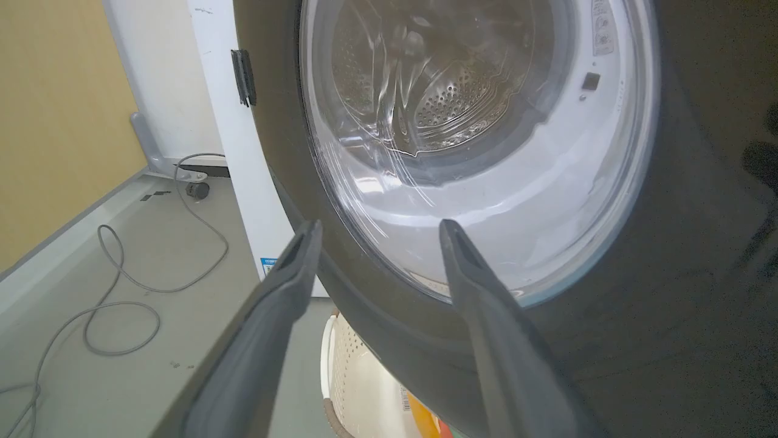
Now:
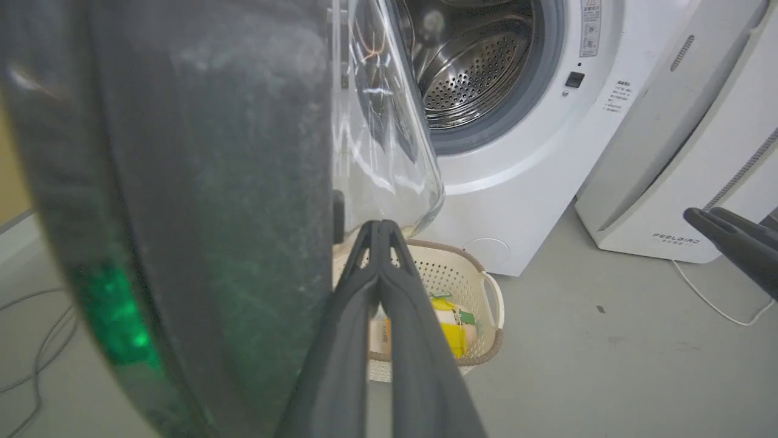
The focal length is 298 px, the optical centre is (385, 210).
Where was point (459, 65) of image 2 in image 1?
[446, 79]
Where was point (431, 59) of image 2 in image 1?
[418, 75]
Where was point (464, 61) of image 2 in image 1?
[450, 75]
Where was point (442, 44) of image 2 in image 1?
[427, 58]
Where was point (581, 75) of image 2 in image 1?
[597, 76]
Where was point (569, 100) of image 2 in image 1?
[588, 104]
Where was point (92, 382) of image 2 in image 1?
out of view
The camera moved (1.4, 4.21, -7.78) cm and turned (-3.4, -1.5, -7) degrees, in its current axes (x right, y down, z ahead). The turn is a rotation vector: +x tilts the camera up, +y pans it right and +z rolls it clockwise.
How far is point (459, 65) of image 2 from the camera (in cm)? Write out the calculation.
Match in image 1: (446, 79)
Lens distortion: small
Without the rotation = (446, 79) rotated by (3.4, 1.5, 7) degrees = (473, 66)
Disparity in x = 473 - 459 = 14 px
Pixels from centre = 473 - 385 = 88 px
Depth = (focal length * move right - pixels from centre * move ahead) / disparity = (298 * 1.4 - 88 * (-7.78)) / 14 = (417.2 - (-684.64)) / 14 = 1101.84 / 14 = 78.7 cm
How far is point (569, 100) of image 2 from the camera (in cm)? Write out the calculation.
Match in image 1: (588, 104)
Lens distortion: small
Without the rotation = (588, 104) rotated by (3.4, 1.5, 7) degrees = (617, 109)
Disparity in x = 617 - 569 = 48 px
Pixels from centre = 617 - 385 = 232 px
Depth = (focal length * move right - pixels from centre * move ahead) / disparity = (298 * 1.4 - 232 * (-7.78)) / 48 = (417.2 - (-1804.96)) / 48 = 2222.16 / 48 = 46.3 cm
